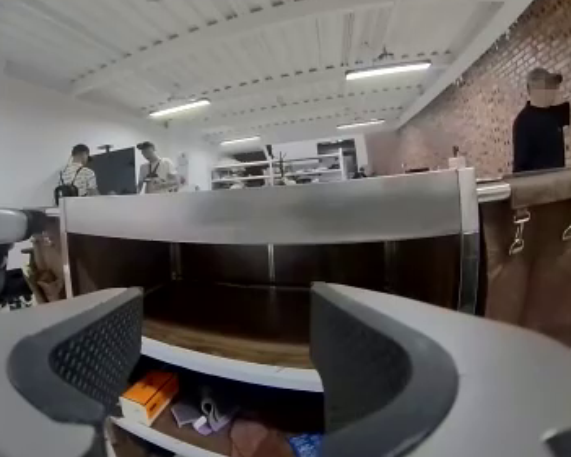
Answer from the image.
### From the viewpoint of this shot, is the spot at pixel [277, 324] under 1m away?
Yes.

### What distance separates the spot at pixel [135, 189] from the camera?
Looks like 2.64m.

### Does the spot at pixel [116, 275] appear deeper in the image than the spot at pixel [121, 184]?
No.

